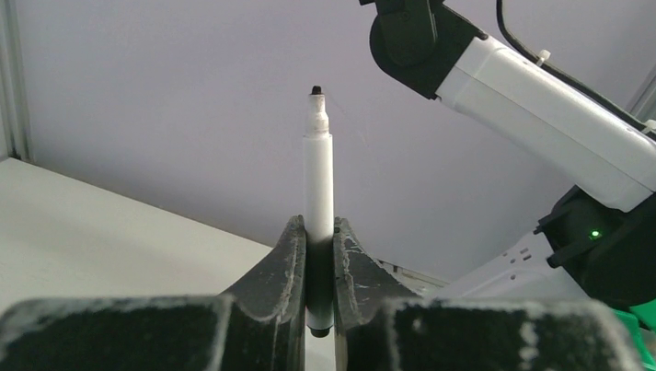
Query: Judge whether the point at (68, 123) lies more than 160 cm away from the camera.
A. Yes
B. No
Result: B.
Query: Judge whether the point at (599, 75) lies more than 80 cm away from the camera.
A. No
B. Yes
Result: A.
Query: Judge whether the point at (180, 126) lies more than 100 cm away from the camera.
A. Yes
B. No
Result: B.
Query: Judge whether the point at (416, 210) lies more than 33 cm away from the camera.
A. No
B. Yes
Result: B.
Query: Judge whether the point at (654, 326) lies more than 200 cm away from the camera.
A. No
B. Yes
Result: A.
